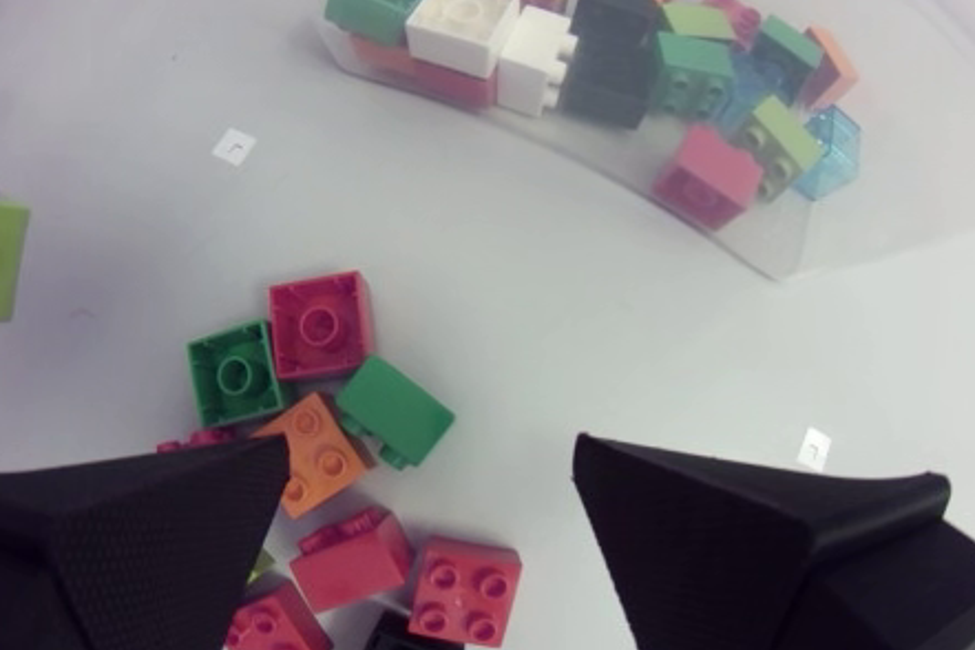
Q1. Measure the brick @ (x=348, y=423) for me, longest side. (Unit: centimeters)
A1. 3.2 cm.

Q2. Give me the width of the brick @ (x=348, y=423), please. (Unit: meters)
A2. 0.021 m.

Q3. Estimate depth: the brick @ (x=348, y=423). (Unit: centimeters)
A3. 14.8 cm.

